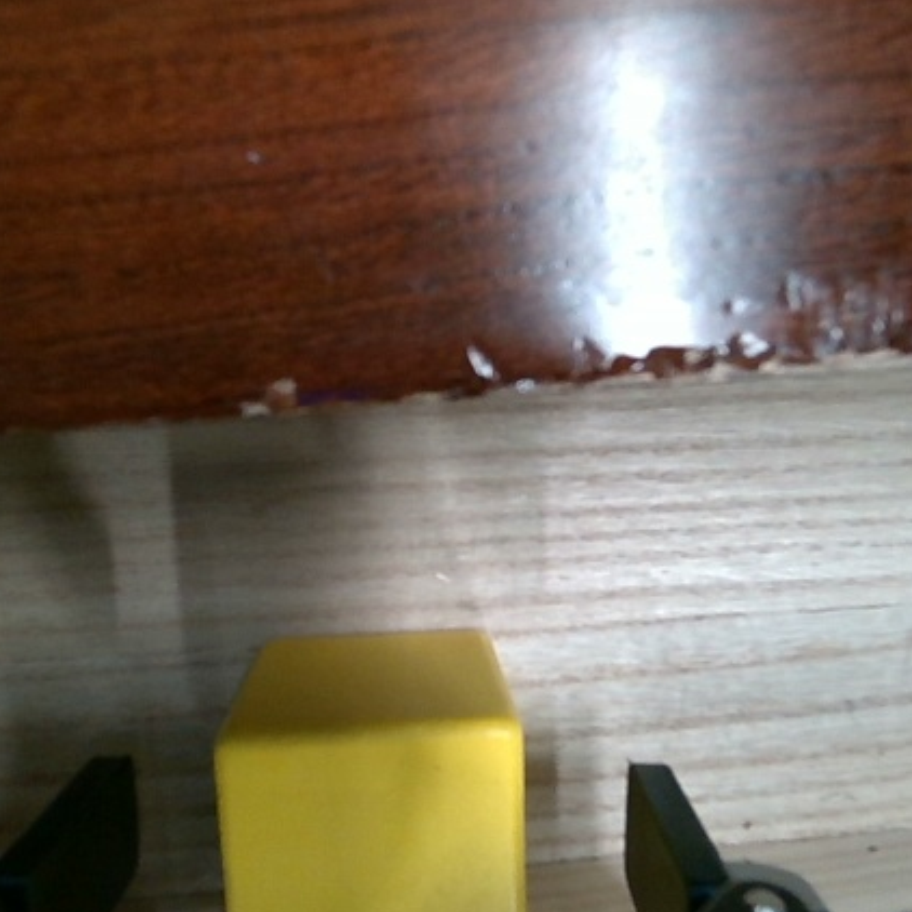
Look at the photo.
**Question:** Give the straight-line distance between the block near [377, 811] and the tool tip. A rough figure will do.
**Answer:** 3 cm

